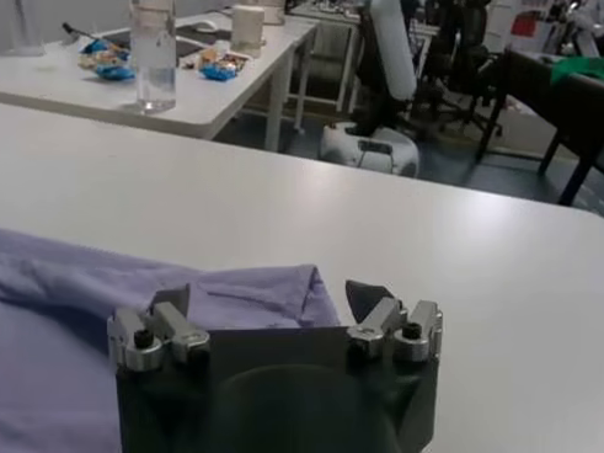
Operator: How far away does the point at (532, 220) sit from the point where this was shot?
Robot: 21.2in
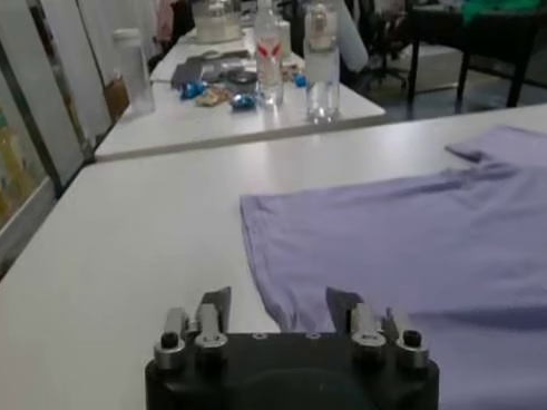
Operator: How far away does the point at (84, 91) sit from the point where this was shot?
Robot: 95.0in
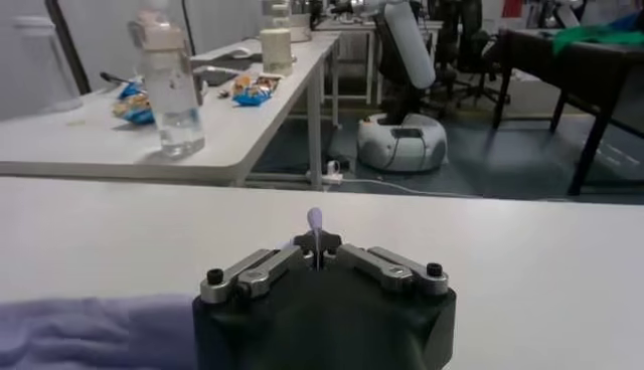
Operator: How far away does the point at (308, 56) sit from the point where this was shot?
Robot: 56.2in
